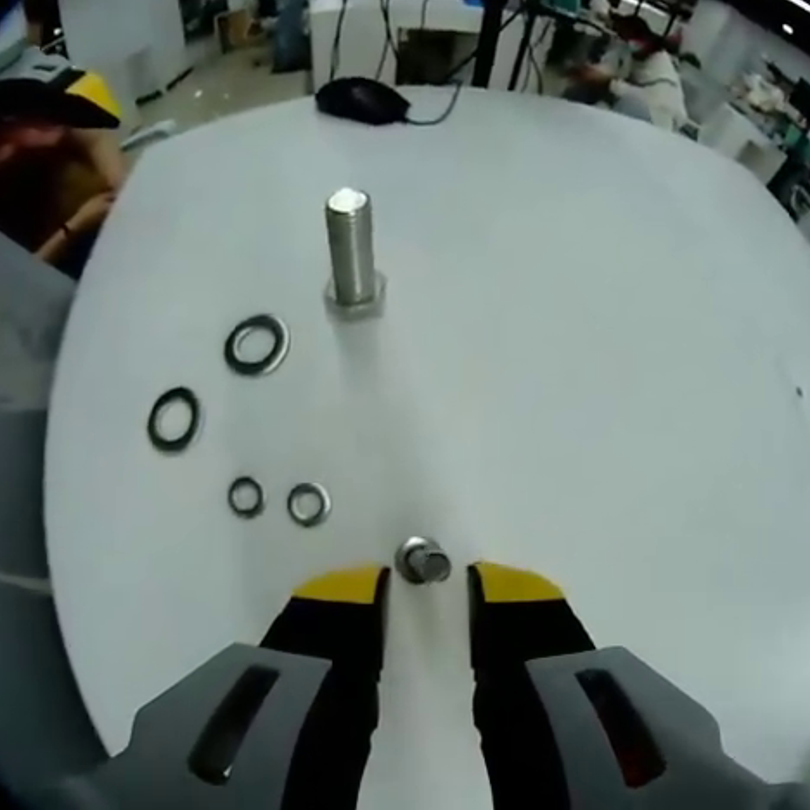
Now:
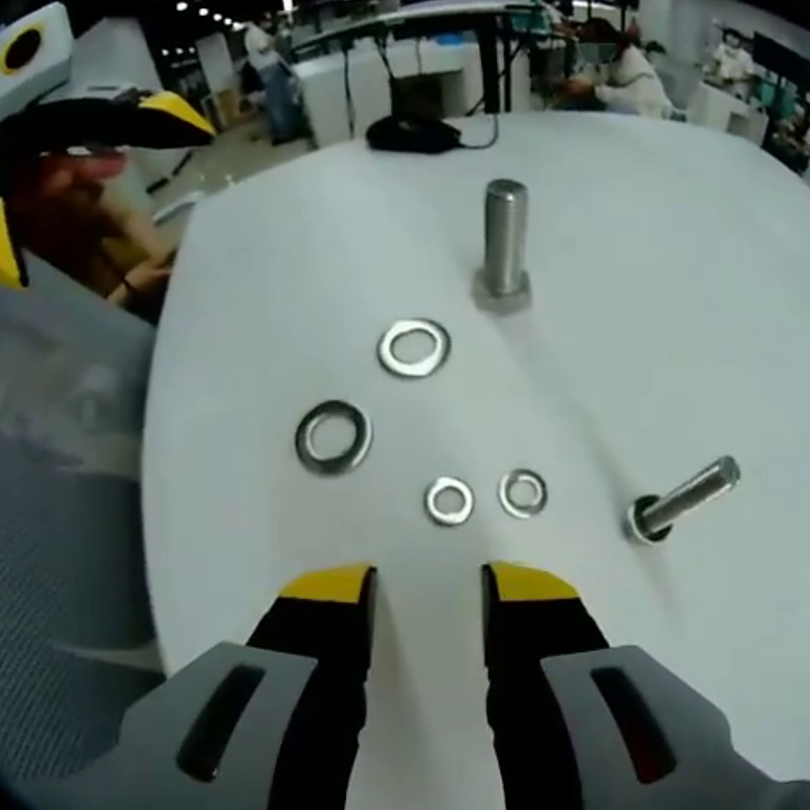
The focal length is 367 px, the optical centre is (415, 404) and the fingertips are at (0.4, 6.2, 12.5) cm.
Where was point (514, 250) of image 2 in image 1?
[359, 262]
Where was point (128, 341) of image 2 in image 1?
[48, 293]
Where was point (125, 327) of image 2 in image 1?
[46, 282]
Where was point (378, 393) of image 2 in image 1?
[218, 384]
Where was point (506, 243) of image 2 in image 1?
[347, 255]
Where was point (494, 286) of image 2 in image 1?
[339, 294]
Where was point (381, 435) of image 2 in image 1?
[212, 424]
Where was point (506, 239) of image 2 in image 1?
[347, 252]
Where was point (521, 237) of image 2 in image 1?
[366, 252]
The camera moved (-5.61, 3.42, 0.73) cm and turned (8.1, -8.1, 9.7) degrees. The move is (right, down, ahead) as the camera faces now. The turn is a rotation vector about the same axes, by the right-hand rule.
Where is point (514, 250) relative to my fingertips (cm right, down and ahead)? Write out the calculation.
Same point in image 1: (359, 262)
Lens distortion: too large to triangulate
Depth: about 15.5 cm
Right of the camera: about 4.6 cm
Down from the camera: about -7.2 cm
Offset = (right, down, depth) - fingertips = (4.6, -7.2, 15.5) - (0.4, 6.2, 12.5) = (4.2, -13.4, 3.0) cm
Would closing now pinch that exact spot? no
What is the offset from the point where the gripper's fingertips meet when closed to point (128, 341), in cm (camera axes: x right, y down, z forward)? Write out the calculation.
Same point in image 1: (48, 293)
Lens distortion: too large to triangulate
Depth: about 20.8 cm
Right of the camera: about -21.2 cm
Down from the camera: about -4.7 cm
Offset = (right, down, depth) - fingertips = (-21.2, -4.7, 20.8) - (0.4, 6.2, 12.5) = (-21.6, -10.9, 8.3) cm
Would closing now pinch that exact spot? no
